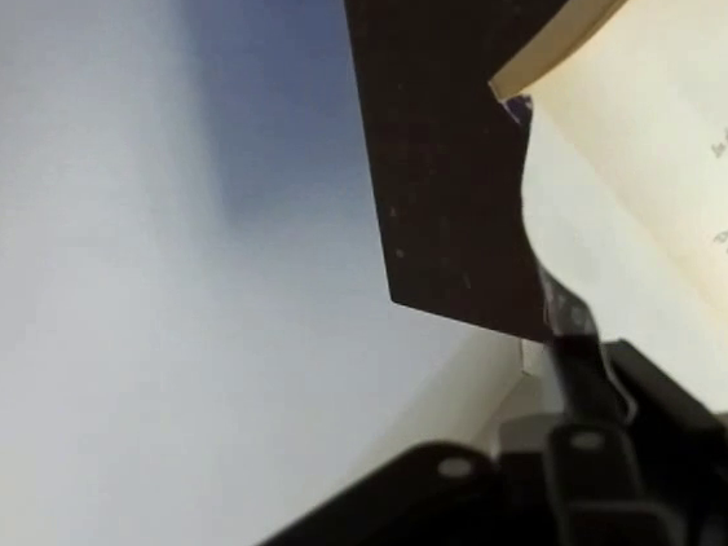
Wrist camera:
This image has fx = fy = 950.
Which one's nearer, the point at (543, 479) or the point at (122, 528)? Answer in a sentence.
Of the point at (122, 528) and the point at (543, 479), the one nearer the lens is the point at (543, 479).
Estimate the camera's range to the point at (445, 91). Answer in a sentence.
The distance between the camera and the point at (445, 91) comes out to 685mm.
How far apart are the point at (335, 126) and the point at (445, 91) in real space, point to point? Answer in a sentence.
The 3D distance between the point at (335, 126) and the point at (445, 91) comes to 444mm.
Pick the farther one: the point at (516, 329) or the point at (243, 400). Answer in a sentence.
In terms of distance to the camera, between the point at (516, 329) and the point at (243, 400) the larger belongs to the point at (243, 400).
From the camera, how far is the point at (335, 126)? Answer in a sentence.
Judging by eye, the point at (335, 126) is 1117mm from the camera.
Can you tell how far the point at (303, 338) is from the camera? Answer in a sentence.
From the viewpoint of this photo, the point at (303, 338) is 1151mm away.
